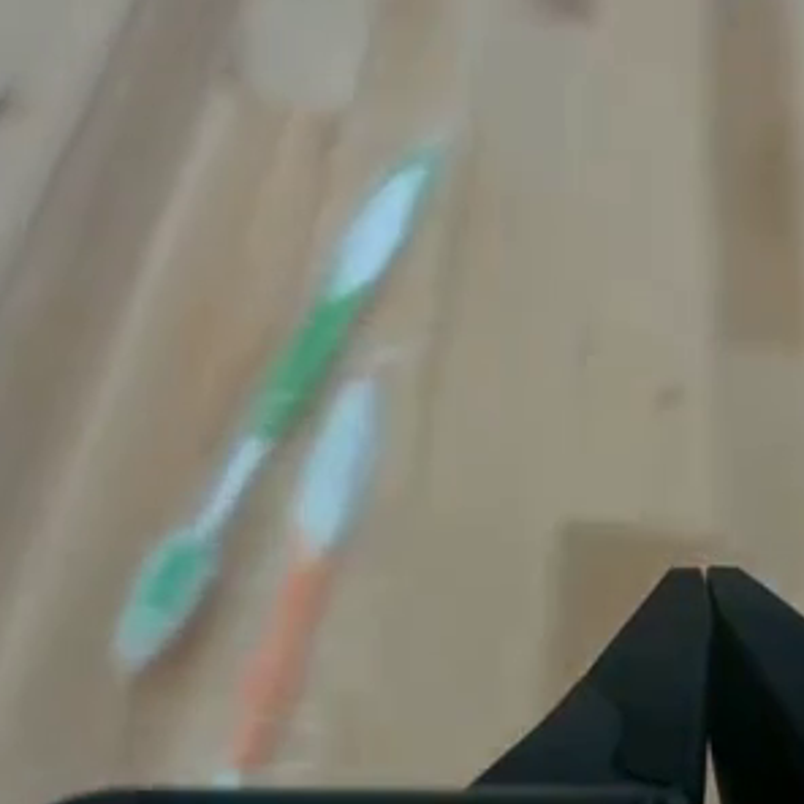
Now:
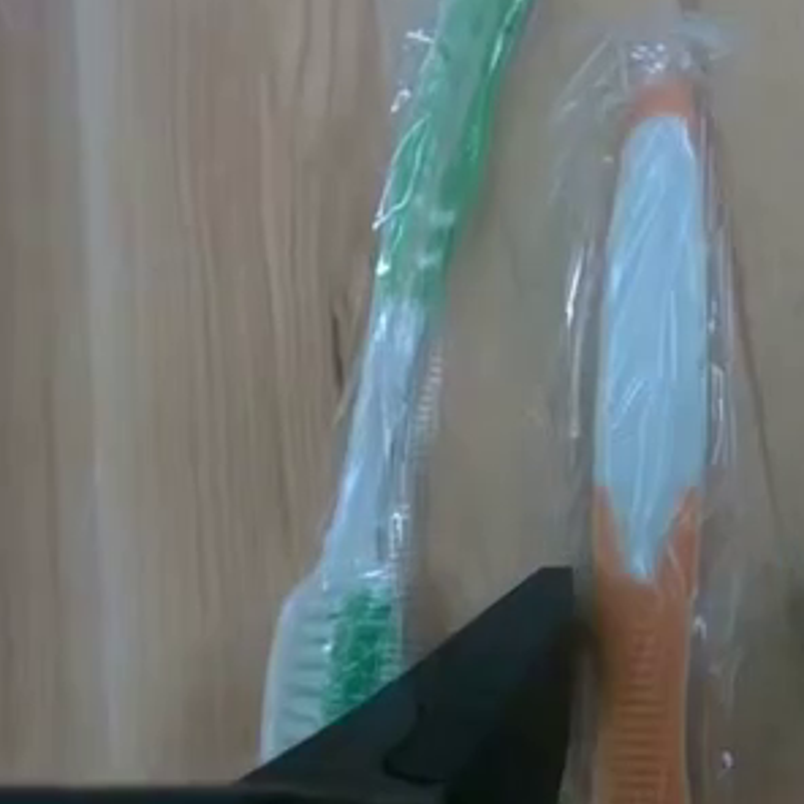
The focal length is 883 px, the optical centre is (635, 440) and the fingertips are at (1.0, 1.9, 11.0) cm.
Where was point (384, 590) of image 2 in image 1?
[209, 549]
